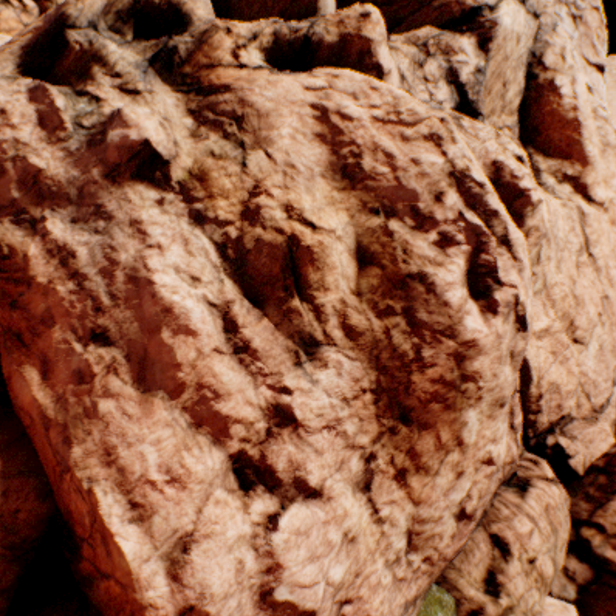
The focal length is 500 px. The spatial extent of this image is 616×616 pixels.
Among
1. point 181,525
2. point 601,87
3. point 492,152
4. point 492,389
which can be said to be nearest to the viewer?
point 181,525

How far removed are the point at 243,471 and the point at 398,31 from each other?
7.87 metres

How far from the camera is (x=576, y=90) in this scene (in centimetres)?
1025

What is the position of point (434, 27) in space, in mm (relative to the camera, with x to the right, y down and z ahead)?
(2022, -4581, 8697)

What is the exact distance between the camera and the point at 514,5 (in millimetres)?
8955

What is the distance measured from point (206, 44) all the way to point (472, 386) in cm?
572

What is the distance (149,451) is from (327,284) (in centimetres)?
254

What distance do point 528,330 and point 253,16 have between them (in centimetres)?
668

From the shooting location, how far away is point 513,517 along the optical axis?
6983 millimetres

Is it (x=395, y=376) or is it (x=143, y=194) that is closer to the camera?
(x=395, y=376)

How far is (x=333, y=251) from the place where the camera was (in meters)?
5.40

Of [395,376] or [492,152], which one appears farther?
[492,152]

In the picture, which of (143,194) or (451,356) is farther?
(143,194)

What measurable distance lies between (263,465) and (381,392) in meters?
1.44

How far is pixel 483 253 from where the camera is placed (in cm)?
554

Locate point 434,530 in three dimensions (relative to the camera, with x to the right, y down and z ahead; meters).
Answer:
(1.43, 2.57, 5.70)

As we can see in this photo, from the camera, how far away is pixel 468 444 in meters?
5.65

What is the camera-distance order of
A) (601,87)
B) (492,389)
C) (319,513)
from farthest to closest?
(601,87), (492,389), (319,513)

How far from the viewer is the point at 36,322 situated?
17.7 ft

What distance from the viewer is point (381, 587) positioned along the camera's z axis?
17.7 feet

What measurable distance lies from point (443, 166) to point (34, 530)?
6.09 m

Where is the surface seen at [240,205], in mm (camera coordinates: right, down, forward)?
(-778, -1146, 5620)

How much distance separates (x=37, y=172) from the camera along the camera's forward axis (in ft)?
19.2
